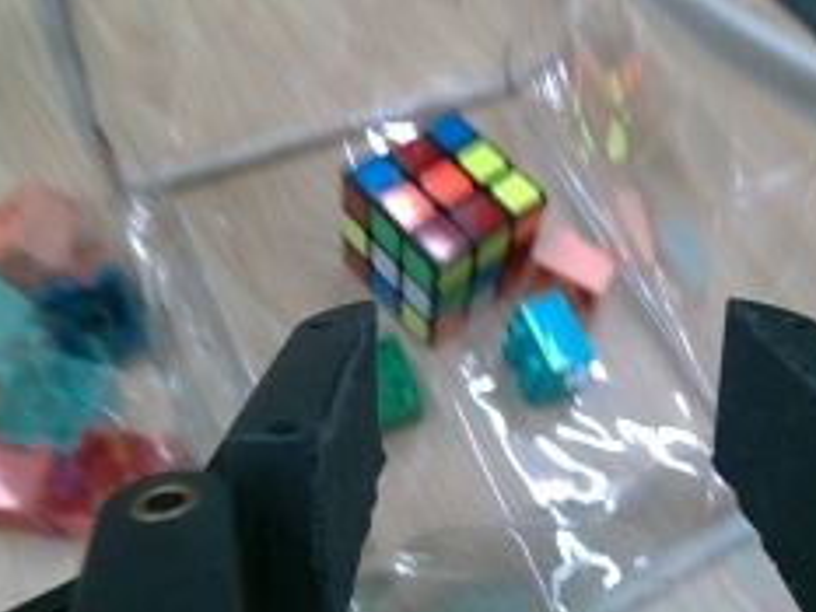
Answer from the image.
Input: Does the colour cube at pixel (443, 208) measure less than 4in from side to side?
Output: Yep
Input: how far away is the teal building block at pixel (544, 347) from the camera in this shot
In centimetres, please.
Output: 27.9cm, roughly.
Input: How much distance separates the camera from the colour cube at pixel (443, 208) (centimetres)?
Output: I'd estimate 27.5cm.
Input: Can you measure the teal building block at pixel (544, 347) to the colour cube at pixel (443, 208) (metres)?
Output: Best guess: 0.063m.
